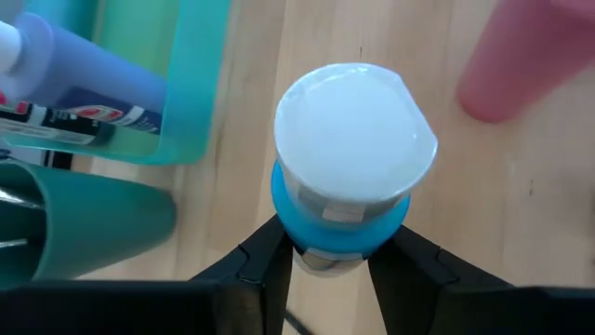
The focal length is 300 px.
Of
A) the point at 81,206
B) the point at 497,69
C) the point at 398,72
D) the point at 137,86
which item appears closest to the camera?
the point at 497,69

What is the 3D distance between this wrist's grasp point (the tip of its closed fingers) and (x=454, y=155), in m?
0.153

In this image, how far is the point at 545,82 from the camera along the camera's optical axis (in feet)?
0.462

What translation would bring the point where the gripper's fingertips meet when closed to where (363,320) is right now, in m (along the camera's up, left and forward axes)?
(-0.096, -0.038, 0.120)

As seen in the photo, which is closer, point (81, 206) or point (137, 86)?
point (81, 206)

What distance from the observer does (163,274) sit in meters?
0.289

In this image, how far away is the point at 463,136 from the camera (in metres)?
0.219

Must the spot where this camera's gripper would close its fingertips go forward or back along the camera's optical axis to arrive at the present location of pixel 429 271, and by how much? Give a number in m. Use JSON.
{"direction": "back", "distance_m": 0.046}

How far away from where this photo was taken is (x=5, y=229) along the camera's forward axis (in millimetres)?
207

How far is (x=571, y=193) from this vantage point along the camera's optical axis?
196mm

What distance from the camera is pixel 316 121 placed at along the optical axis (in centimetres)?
4.9

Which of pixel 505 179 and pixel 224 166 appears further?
pixel 224 166

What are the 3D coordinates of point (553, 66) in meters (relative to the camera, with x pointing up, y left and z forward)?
(0.043, -0.106, 0.125)

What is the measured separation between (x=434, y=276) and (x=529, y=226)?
0.190 metres

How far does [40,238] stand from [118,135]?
134 millimetres

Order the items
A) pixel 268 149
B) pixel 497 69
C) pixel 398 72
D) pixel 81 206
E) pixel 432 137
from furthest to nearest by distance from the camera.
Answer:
pixel 268 149
pixel 398 72
pixel 81 206
pixel 497 69
pixel 432 137

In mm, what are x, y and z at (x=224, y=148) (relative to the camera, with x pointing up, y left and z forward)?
(20, 70, 280)

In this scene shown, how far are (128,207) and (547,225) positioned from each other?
0.299m

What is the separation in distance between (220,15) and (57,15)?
0.183m

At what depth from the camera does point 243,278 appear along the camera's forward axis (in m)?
0.059

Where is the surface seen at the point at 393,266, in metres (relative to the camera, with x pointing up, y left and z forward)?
(-0.025, -0.025, 0.079)

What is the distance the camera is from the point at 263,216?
0.859ft

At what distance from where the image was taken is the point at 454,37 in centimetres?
22.6

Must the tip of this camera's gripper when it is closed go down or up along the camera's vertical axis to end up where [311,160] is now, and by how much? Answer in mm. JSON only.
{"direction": "up", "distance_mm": 21}

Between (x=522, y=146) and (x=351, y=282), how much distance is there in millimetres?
156

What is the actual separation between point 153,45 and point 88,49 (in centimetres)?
14.8
